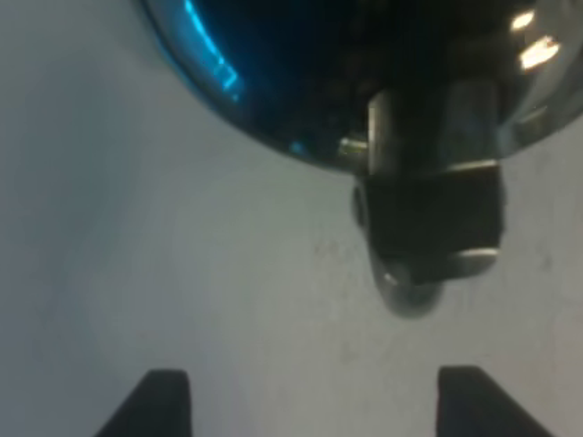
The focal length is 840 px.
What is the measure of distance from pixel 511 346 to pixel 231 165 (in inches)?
3.66

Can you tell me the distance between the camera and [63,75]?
20.4 centimetres

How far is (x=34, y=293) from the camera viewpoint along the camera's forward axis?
0.747 feet

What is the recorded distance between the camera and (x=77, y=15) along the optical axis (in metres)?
0.199

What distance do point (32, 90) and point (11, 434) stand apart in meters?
0.102

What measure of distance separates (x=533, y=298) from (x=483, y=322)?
15 mm

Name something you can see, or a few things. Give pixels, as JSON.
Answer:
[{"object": "teapot", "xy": [293, 7]}]

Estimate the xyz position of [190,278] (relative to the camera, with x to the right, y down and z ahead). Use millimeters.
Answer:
(-27, 16, 226)

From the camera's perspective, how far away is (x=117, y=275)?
8.89 inches

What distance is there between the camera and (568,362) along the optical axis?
0.237 metres

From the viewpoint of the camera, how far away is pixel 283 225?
220 mm

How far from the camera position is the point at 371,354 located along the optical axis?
236 mm

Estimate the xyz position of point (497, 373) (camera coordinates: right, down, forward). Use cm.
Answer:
(5.8, 4.4, 23.9)

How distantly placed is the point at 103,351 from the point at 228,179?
6.2cm

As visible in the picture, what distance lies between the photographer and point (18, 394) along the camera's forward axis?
0.240m
